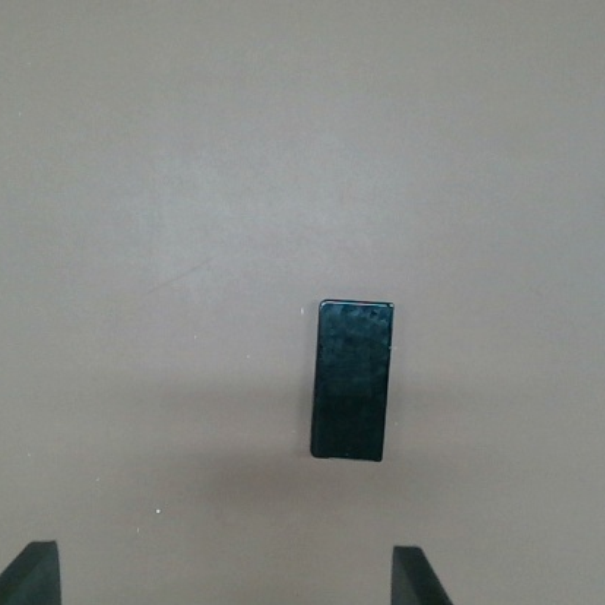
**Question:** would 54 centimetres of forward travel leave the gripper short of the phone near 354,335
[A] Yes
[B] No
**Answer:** [B]

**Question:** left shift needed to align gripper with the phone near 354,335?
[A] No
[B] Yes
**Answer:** [A]

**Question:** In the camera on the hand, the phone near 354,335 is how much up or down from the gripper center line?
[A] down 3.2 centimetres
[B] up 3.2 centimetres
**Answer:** [B]

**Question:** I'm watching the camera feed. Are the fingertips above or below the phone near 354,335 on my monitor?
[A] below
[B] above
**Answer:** [A]

